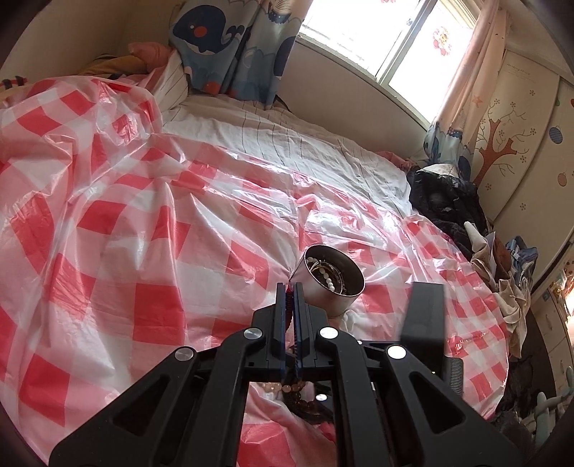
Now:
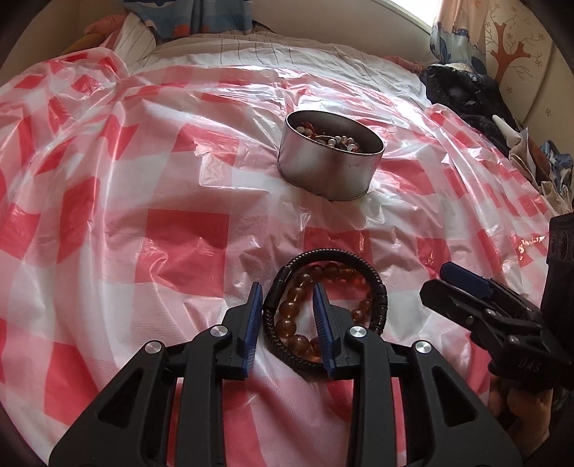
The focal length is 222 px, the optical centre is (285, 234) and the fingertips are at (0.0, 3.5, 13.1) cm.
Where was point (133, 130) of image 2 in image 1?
[186, 229]
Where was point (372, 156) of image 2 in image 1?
[355, 296]
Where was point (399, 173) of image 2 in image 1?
[370, 295]
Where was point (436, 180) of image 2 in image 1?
[396, 301]
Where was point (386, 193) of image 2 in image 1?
[358, 313]
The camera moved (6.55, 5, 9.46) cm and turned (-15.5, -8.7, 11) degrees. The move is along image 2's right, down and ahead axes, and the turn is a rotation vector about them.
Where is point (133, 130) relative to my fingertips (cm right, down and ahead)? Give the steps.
In image 1: (186, 229)
Lens distortion: too large to triangulate
Depth ~ 16.7 cm
Right of the camera ~ -15.4 cm
Down from the camera ~ -10.5 cm
Offset = (right, down, depth) - fingertips = (-15.4, -10.5, 16.7) - (0.0, 3.5, 13.1) = (-15.4, -14.0, 3.6) cm
Is that point where the fingertips would close? no
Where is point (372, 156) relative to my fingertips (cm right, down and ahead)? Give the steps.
In image 1: (355, 296)
Lens distortion: too large to triangulate
Depth ~ 16.6 cm
Right of the camera ~ 7.2 cm
Down from the camera ~ -6.5 cm
Offset = (right, down, depth) - fingertips = (7.2, -6.5, 16.6) - (0.0, 3.5, 13.1) = (7.2, -10.0, 3.5) cm
Is that point where the fingertips would close? no
